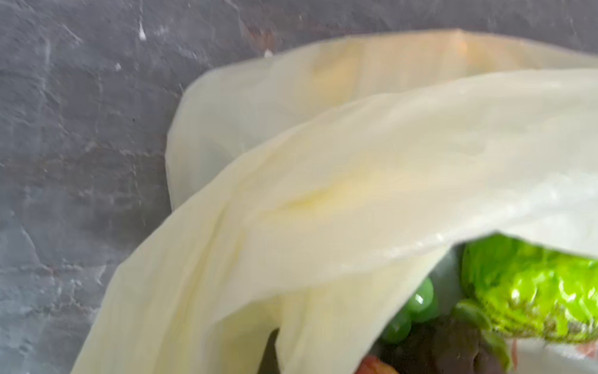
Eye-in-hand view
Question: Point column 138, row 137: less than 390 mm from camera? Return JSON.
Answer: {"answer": true}

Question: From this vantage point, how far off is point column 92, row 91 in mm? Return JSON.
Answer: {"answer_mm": 151}

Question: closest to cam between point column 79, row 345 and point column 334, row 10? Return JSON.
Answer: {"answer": "point column 79, row 345"}

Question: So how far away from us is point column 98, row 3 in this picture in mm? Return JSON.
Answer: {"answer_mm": 151}

